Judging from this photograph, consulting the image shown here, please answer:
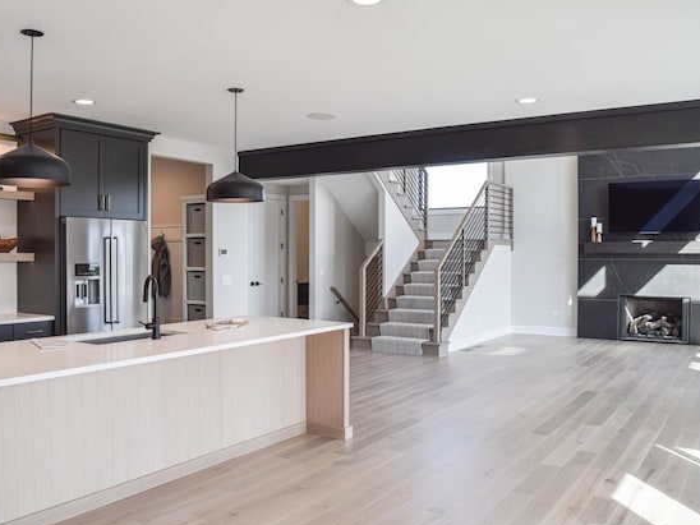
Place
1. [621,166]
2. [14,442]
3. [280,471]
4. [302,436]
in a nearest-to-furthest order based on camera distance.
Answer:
[14,442]
[280,471]
[302,436]
[621,166]

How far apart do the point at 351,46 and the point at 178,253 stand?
21.5 ft

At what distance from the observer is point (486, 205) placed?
34.5 ft

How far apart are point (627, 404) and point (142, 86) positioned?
511 centimetres

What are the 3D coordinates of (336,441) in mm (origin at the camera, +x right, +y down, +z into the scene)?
(-102, 1346, 4822)

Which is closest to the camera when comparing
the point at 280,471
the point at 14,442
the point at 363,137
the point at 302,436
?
the point at 14,442

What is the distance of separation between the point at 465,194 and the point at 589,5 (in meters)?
8.58

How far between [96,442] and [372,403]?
2961 mm

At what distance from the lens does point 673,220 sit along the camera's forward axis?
9.91 meters

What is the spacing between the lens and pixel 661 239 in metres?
10.1

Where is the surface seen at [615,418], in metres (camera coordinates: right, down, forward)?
(2.26, 1.33, 5.55)

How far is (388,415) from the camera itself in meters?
5.56

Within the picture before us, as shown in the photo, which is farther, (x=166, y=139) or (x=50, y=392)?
(x=166, y=139)

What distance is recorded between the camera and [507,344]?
32.7 ft

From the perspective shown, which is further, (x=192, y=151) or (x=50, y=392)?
(x=192, y=151)

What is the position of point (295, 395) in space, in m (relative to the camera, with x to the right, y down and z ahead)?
(-0.42, 1.04, 4.99)

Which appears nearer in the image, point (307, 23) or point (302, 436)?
point (307, 23)

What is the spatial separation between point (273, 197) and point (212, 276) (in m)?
3.15

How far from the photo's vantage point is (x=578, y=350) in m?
9.35

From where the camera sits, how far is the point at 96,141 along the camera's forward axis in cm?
613

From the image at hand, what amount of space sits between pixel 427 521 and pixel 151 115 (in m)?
4.32

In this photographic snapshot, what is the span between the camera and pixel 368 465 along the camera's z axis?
4.27 metres

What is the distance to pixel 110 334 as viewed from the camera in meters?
4.28
